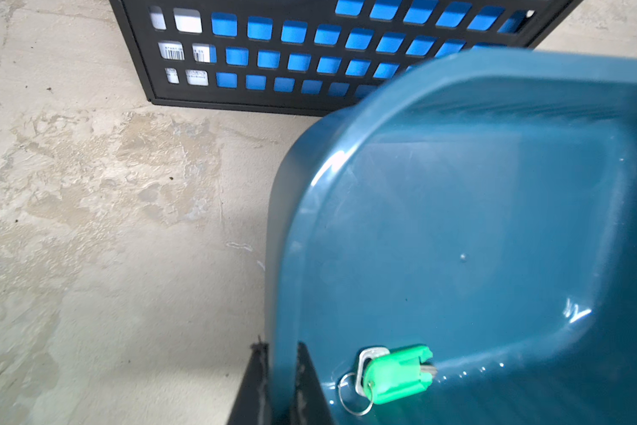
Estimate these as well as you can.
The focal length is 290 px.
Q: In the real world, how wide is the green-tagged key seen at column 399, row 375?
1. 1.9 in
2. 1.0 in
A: 2. 1.0 in
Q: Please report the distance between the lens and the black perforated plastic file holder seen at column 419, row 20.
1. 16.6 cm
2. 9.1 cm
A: 1. 16.6 cm
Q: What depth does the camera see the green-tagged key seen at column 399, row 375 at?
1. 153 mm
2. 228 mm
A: 1. 153 mm
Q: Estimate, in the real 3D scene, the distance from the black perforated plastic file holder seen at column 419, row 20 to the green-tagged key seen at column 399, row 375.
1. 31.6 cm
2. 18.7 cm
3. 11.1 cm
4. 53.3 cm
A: 2. 18.7 cm
